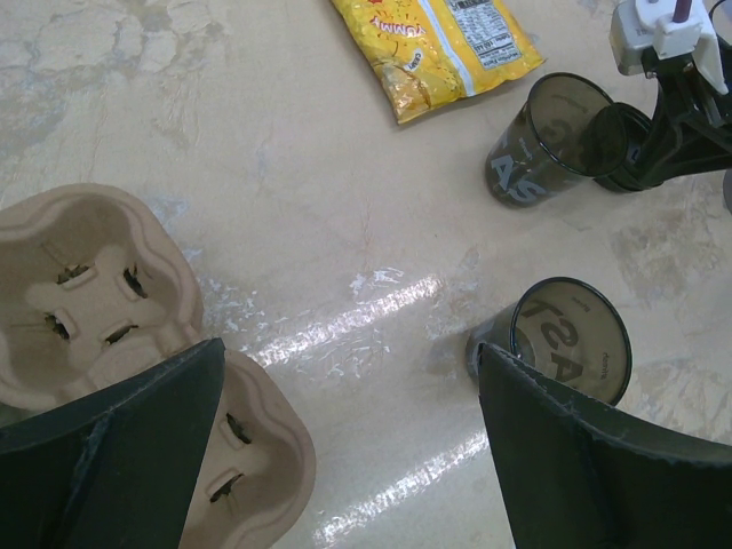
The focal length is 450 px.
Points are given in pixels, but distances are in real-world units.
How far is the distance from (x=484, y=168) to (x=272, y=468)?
30.9 centimetres

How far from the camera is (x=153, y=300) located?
0.873ft

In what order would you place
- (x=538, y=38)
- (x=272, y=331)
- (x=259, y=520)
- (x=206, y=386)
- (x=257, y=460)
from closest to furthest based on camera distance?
(x=206, y=386), (x=259, y=520), (x=257, y=460), (x=272, y=331), (x=538, y=38)

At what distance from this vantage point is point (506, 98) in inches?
17.47

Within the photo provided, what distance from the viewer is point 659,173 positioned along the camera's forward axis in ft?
1.280

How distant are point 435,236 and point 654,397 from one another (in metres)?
0.247

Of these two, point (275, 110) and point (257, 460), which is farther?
point (275, 110)

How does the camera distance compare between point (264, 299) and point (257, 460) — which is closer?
point (257, 460)

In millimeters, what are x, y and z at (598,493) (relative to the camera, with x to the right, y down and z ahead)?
(36, 34, 70)

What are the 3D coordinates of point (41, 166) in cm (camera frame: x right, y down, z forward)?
(-23.2, -7.8, 30.9)

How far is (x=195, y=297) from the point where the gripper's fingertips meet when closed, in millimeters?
129

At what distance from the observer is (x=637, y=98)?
19.66 inches

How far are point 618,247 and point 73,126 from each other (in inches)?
18.79

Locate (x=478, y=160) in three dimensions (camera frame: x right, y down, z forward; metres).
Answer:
(0.098, -0.109, 0.414)

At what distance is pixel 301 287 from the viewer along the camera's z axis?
13.22 inches

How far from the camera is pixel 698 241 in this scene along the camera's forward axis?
1.523ft

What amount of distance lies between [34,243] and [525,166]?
1.061 ft

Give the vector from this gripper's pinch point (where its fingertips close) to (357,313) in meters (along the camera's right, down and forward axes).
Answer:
(-0.004, 0.003, 0.194)

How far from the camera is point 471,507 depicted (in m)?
0.326

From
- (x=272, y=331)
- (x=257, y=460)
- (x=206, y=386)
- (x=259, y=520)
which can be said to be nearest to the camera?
(x=206, y=386)

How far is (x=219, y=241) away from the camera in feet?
1.077

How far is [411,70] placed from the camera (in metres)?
0.389

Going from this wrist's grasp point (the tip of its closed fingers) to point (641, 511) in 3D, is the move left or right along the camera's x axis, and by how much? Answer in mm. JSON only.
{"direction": "right", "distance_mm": 44}

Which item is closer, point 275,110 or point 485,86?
point 275,110

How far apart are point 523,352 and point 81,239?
32.1 cm

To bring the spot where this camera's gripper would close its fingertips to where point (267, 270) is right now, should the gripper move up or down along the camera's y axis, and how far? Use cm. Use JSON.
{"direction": "up", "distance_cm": 3.0}

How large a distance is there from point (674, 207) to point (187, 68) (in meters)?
0.492
